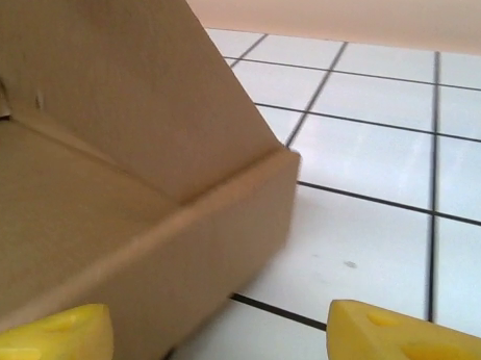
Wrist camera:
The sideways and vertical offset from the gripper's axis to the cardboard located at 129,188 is 5.2 cm left and 5.1 cm down.
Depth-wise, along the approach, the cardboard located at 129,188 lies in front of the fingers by 15.7 cm.
